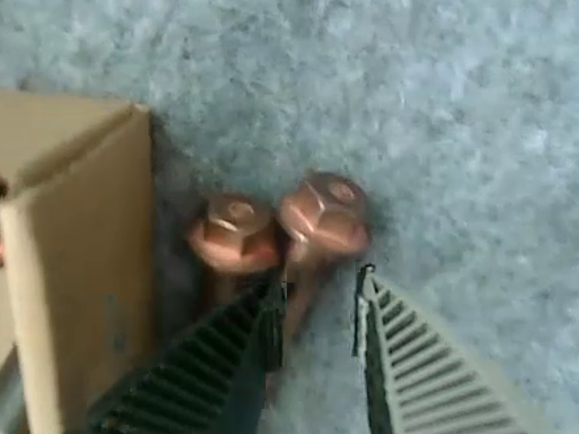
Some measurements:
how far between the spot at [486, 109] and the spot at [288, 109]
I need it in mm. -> A string stretched from the spot at [486, 109] to the spot at [288, 109] would measure 40 mm.
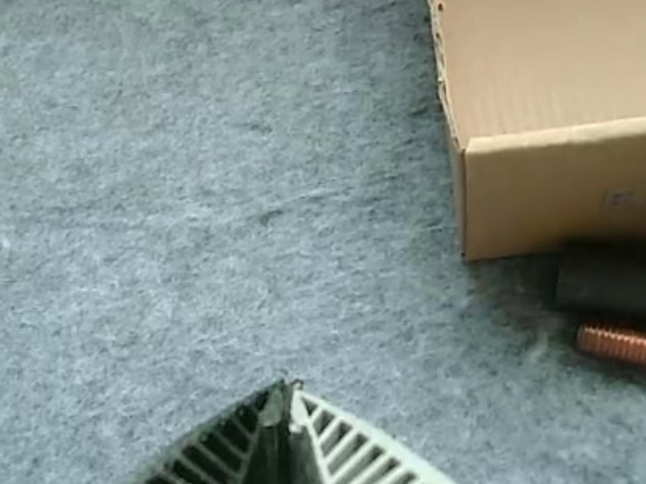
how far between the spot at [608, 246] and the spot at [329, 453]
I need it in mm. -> A string stretched from the spot at [608, 246] to the spot at [329, 453] would measure 106 mm.
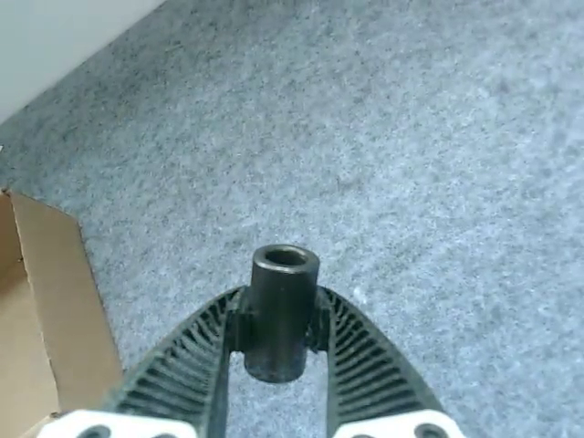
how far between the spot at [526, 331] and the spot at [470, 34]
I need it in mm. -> A string stretched from the spot at [526, 331] to the spot at [470, 34] would measure 161 mm.
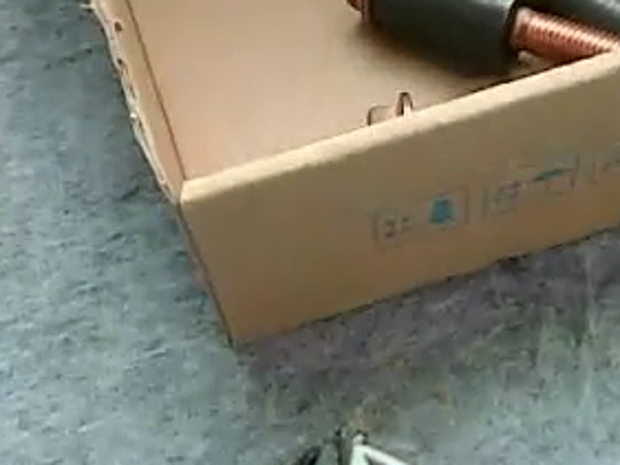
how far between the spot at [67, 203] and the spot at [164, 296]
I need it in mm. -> A string stretched from the spot at [67, 203] to the spot at [164, 296] would measure 36 mm.
